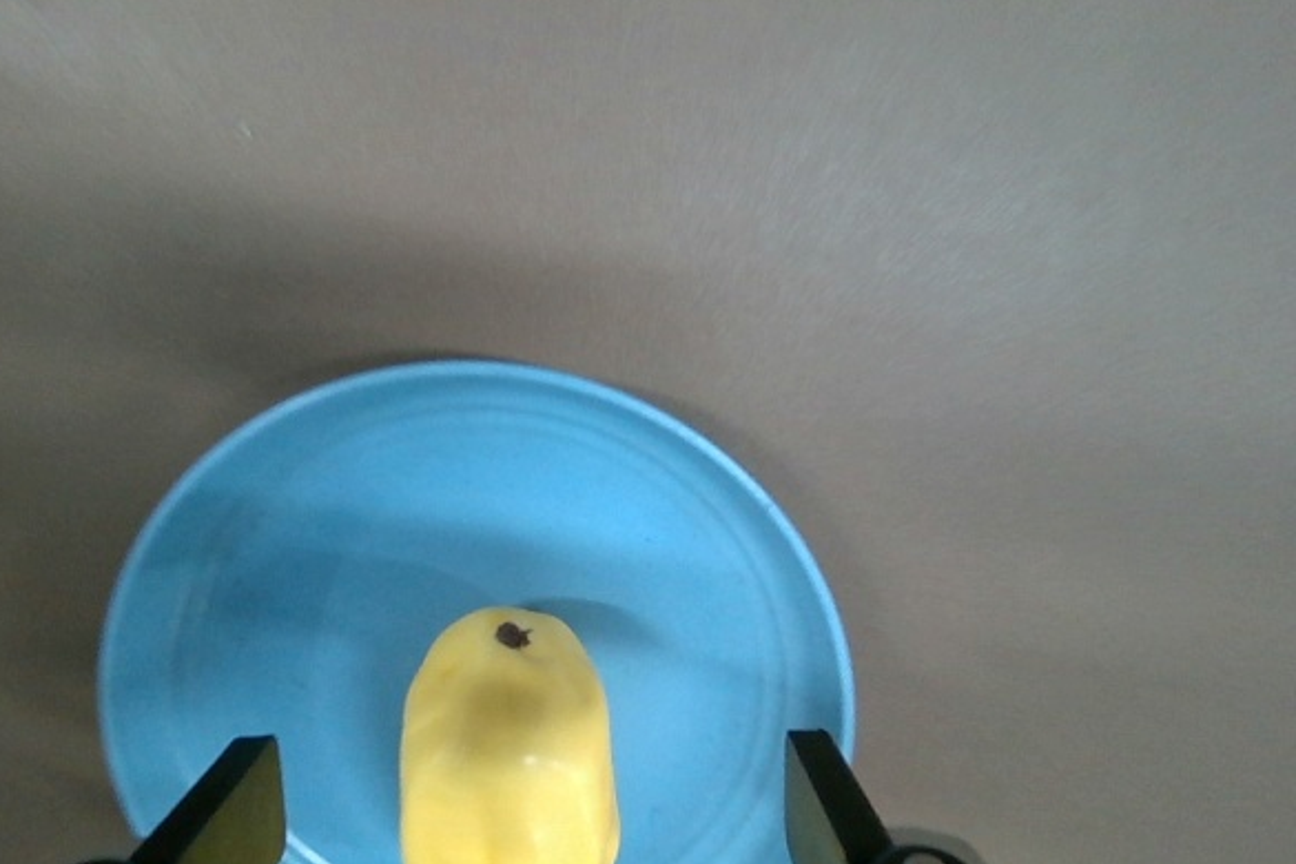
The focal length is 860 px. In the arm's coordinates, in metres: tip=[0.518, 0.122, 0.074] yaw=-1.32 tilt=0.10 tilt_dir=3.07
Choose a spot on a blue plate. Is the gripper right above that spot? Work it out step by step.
Blue plate: pixel (402, 499)
Spot straight below the gripper: (548, 676)
Error right in the picture ≈ -0.040 m
Error up in the picture ≈ 0.034 m
Picture right, in the arm's axes = (cos(yaw), sin(yaw)) = (cos(-1.32), sin(-1.32)) = (0.248, -0.969)
Picture up, in the arm's axes = (-sin(yaw), cos(yaw)) = (0.969, 0.248)
Move = error right * picture right + error up * picture up = -0.040 * (0.248, -0.969) + 0.034 * (0.969, 0.248) = (0.023, 0.047) m
New position = tip + move = (0.518, 0.122) + (0.023, 0.047) = (0.541, 0.169) m
Length of the move = sqrt(0.023^2 + 0.047^2) = 0.052 m
Lined up (within 0.02 m)? 0.052 >= 0.02, so no
